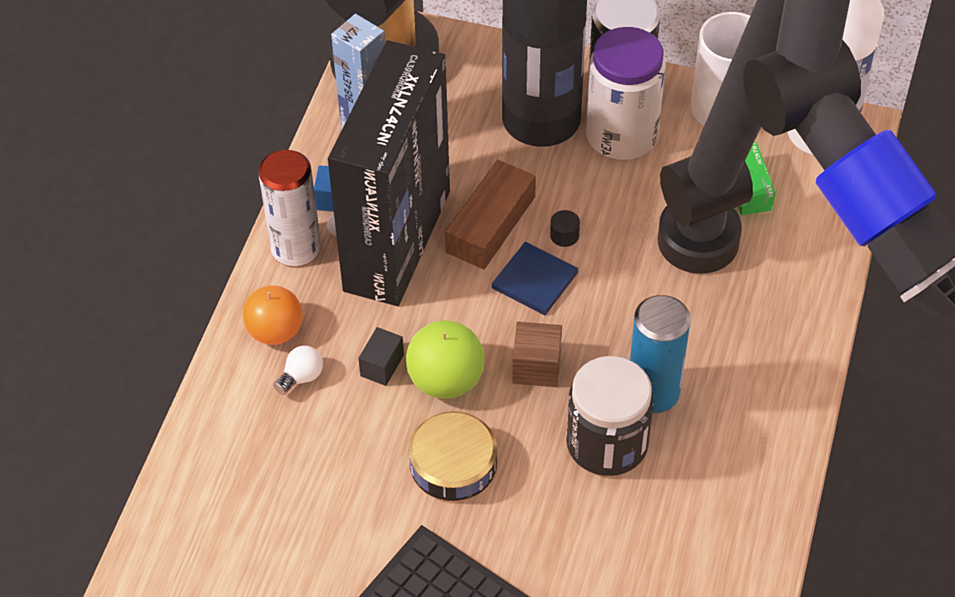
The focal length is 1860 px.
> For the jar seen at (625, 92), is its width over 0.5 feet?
No.
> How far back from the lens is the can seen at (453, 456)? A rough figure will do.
6 feet.
